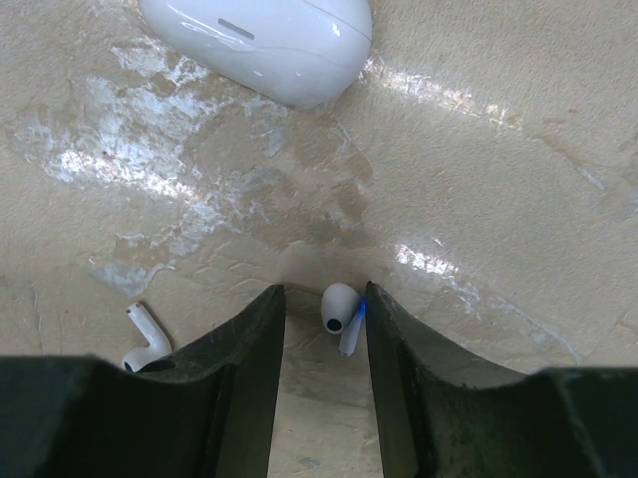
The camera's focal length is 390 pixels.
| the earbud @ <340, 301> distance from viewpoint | 6 in |
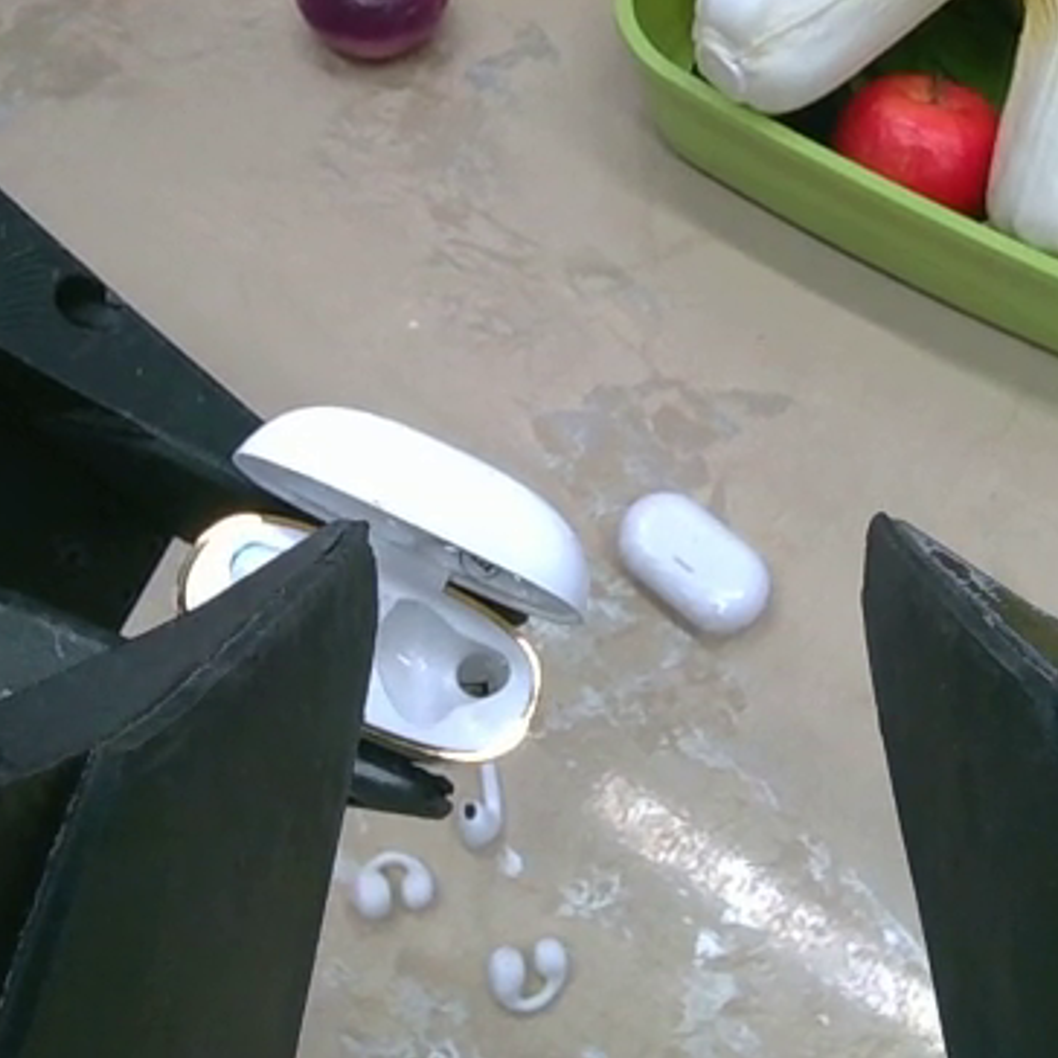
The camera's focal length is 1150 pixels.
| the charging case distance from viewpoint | 6 in |
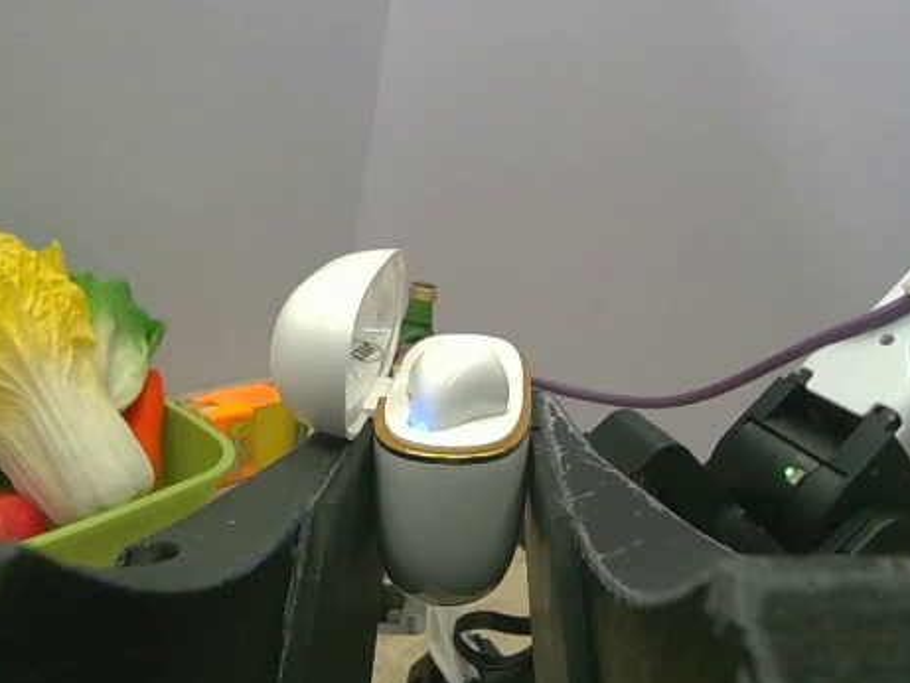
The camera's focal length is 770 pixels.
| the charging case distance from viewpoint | 4 in |
